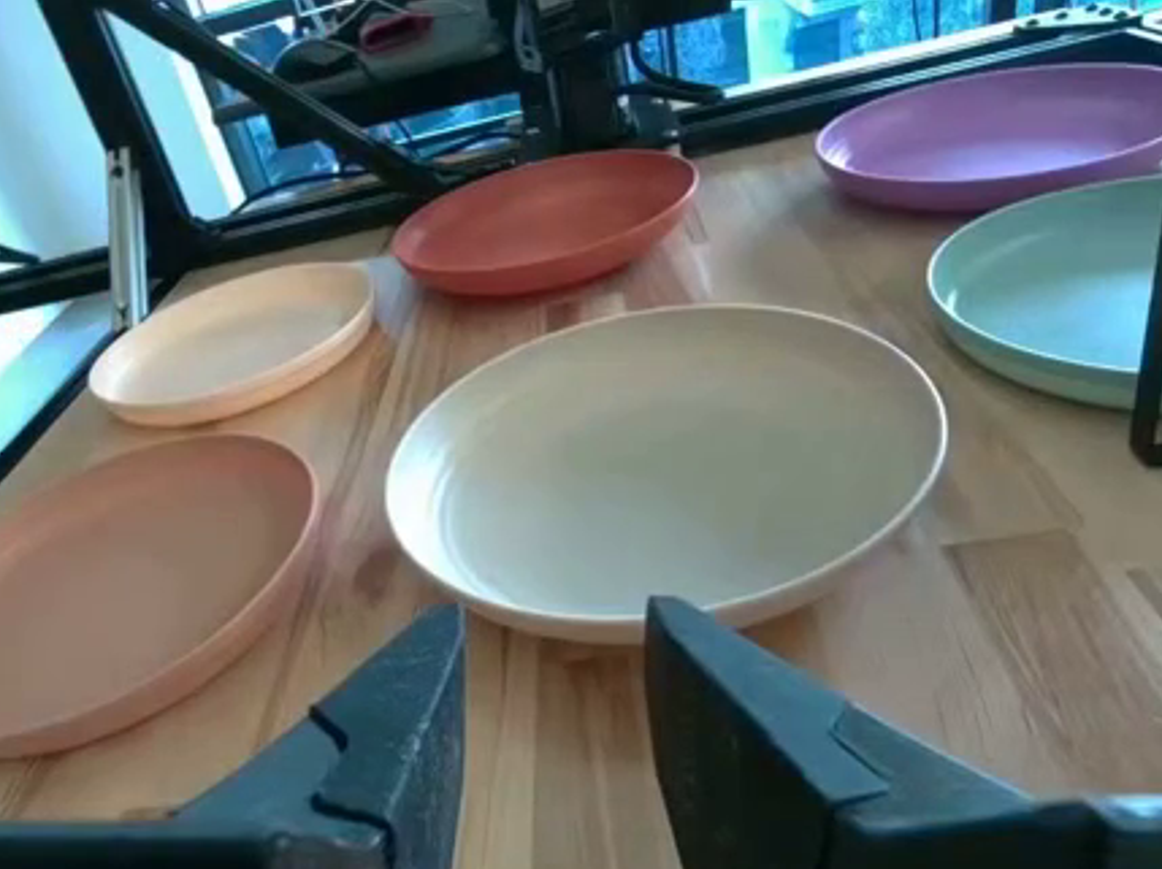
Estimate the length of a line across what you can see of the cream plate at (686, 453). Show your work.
Actual size ≈ 19.1 cm
Opposite edges: (388, 516), (947, 428)
Size in the image = √((947 - 388)² + (516 - 428)²) = 566 px
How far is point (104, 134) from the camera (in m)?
0.69
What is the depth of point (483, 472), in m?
0.37
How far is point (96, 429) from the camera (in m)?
0.53
